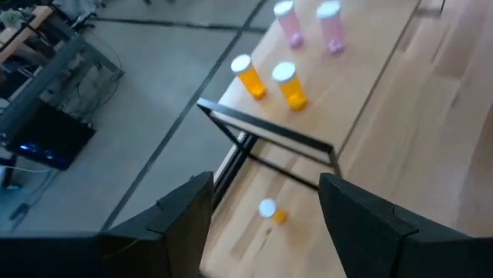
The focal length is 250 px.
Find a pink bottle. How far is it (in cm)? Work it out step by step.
Location: (334, 41)
Endpoints: (322, 28), (342, 25)
Size in pixels = √((342 − 322)² + (28 − 25)²) = 20 px
Real size ≈ 2.4 cm
Distance = focal length × real size ÷ size in pixels = 250 × 2.4 ÷ 20 = 30.0 cm
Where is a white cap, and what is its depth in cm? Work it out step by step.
Location: (285, 69)
Endpoints: (272, 72), (295, 72)
Size in pixels = 295 − 272 = 23 px
Real size ≈ 2.6 cm
Distance = focal length × real size ÷ size in pixels = 250 × 2.6 ÷ 23 = 28.3 cm
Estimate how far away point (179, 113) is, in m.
1.974
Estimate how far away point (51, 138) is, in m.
2.161
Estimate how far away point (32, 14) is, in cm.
201.1
